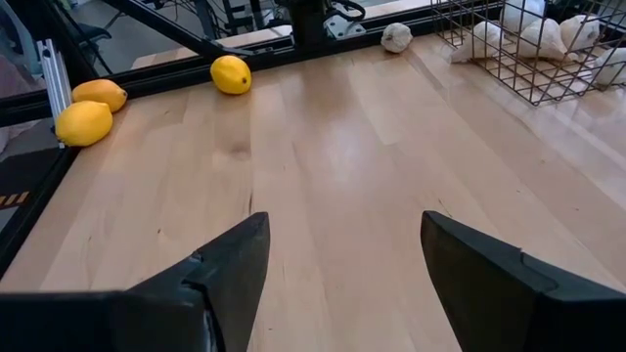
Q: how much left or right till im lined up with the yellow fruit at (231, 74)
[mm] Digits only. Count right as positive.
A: -123
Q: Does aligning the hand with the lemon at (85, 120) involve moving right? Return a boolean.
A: false
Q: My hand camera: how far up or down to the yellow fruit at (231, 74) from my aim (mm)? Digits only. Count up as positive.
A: +32
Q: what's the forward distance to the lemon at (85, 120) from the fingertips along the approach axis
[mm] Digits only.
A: 298
